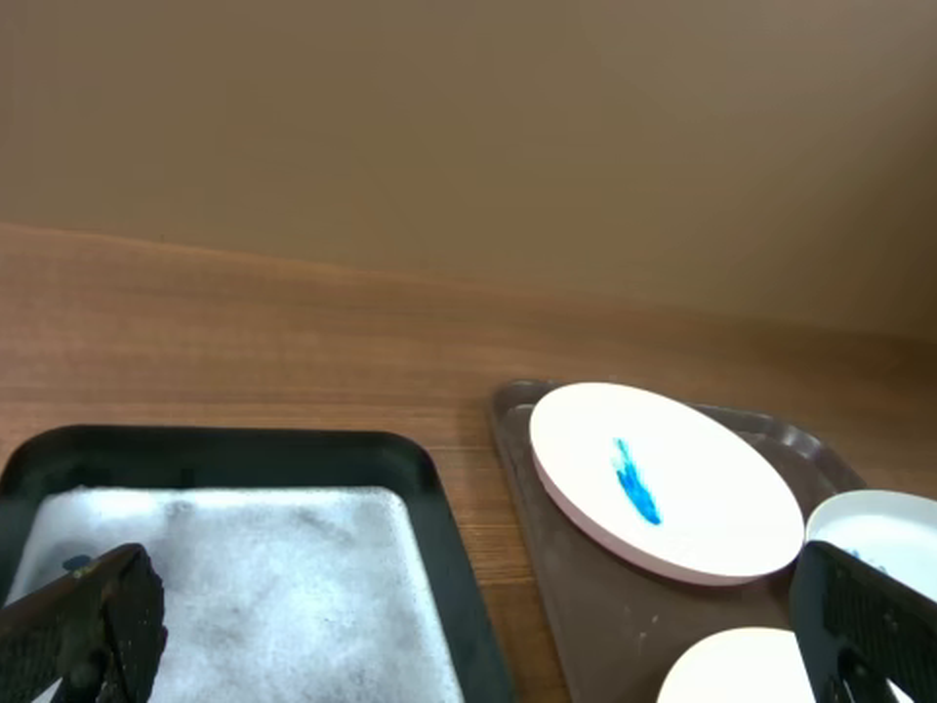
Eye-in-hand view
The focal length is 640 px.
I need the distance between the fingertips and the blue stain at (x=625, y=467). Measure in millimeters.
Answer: ~359 mm
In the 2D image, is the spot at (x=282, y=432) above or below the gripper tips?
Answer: above
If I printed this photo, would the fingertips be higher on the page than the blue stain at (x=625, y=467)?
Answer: no
